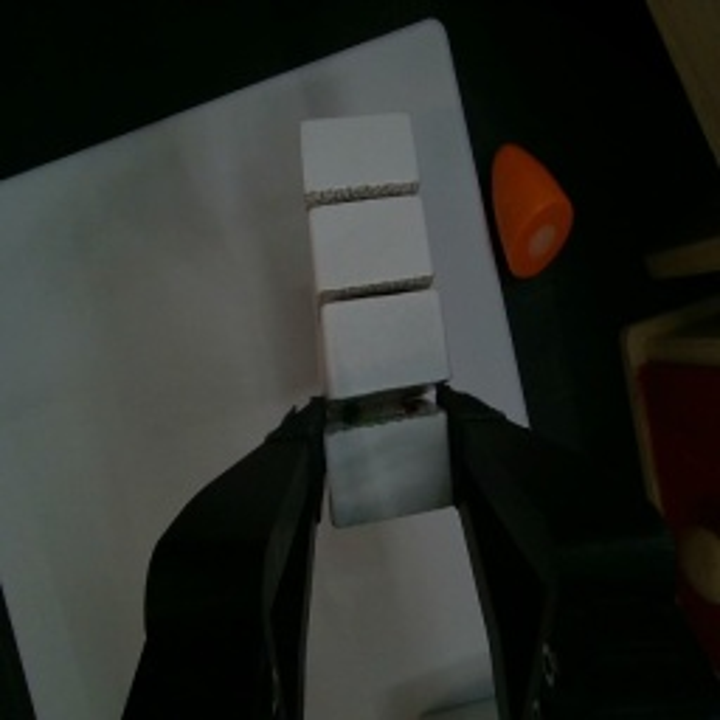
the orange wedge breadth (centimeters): 3.0
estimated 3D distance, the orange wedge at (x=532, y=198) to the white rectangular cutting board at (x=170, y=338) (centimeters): 15.7
